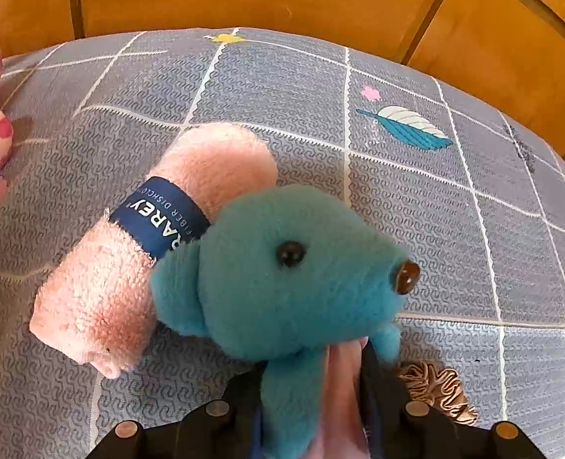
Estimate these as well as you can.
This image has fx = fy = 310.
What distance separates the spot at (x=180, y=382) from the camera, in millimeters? Around 105 mm.
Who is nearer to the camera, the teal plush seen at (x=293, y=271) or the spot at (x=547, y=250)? Should be the teal plush seen at (x=293, y=271).
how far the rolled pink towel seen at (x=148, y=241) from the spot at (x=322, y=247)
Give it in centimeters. Roughly 5.8 cm in a straight line.
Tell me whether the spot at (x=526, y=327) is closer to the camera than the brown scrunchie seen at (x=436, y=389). no
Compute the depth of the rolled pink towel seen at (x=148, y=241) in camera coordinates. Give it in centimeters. 9.6 cm.
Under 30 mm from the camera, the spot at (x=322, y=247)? no
